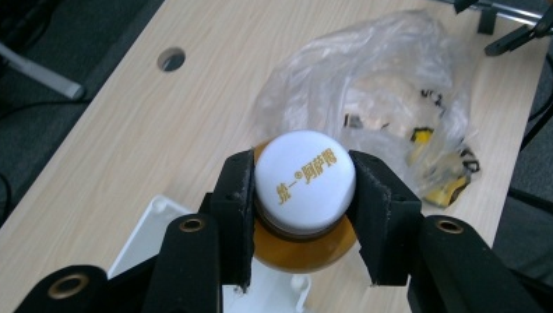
Find the depth of the spot at pixel <404, 203>. I need it in m.
About 0.073 m

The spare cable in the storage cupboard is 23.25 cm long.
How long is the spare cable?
23.25 cm

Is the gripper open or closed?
The gripper is closed around the capped object.

From this vantage point, how far off is the bag at <386, 77>? I need it in m.
About 0.432 m

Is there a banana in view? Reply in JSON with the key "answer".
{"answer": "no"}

how far apart the white cap at <305, 176> and the bag at <386, 77>
I need it in m.
About 0.391 m

What's the camera depth reading for the white cap at <305, 176>? I need it in m.
About 0.090 m

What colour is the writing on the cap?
The writing on the cap is gold.

